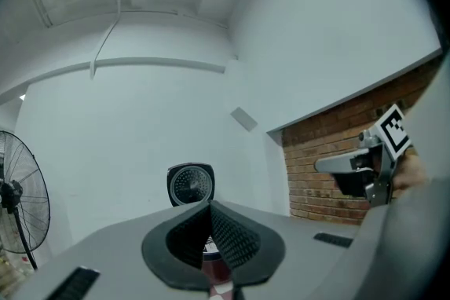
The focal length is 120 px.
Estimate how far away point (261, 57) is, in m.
0.823
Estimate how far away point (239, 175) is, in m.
0.921
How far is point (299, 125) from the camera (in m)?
0.749
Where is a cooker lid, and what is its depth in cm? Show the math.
Location: (191, 183)
Edges: (167, 187), (214, 178)
Span in the image = √((214 − 167)² + (187 − 178)²) = 48 px
Physical span ≈ 25.4 cm
Distance from the camera = focal length × physical span / span in the image = 120 × 25.4 / 48 = 63.5 cm
